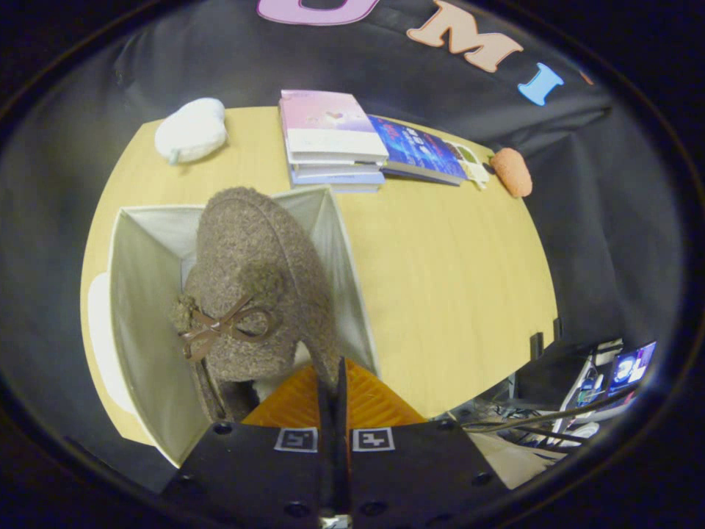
How far would I have to move to get from the open grey fabric storage box located at x=144, y=293 to the round light wooden table located at x=447, y=280 in a straight line? Give it in meters.
0.448

At what distance from the camera does the spot at pixel x=501, y=250 appear? Give it in meters.
0.529

Along the viewing direction, how far away is the open grey fabric storage box located at x=144, y=293? Give it in meters.
0.154

Estimate depth: the round light wooden table located at x=447, y=280. Give it in meters.
0.420

Looking at this photo, what's the depth of the spot at pixel x=373, y=240? Give it in meters.
0.396

